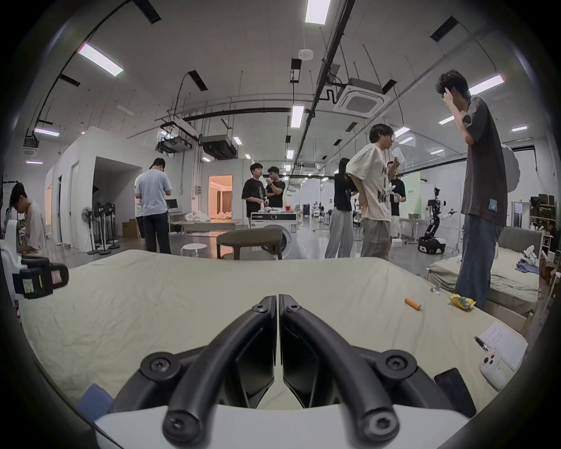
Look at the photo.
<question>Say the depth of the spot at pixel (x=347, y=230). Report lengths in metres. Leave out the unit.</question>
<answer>2.563</answer>
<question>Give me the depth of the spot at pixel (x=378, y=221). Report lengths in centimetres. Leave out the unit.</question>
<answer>126.3</answer>
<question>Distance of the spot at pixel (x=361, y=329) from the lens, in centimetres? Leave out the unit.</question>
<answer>37.2</answer>
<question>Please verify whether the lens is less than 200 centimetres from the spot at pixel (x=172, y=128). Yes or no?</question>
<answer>no</answer>
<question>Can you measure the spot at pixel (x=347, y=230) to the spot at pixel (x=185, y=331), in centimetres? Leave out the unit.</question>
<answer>260.0</answer>
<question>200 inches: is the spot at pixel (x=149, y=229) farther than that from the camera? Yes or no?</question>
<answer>no</answer>
